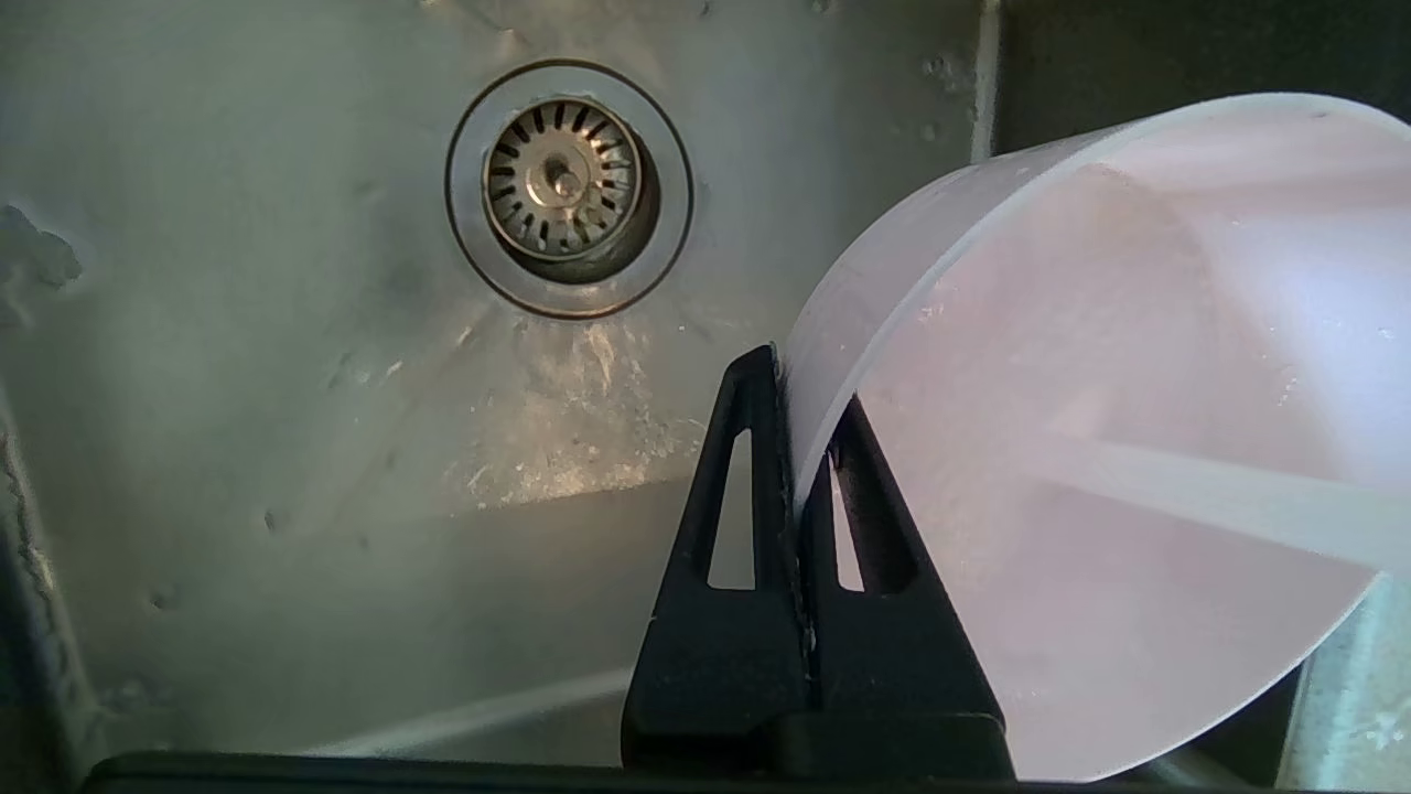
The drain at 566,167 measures 114 millimetres across.
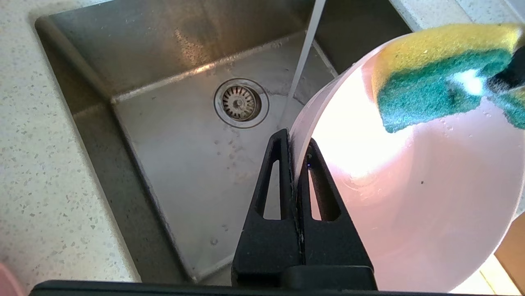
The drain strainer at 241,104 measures 114 millimetres across.
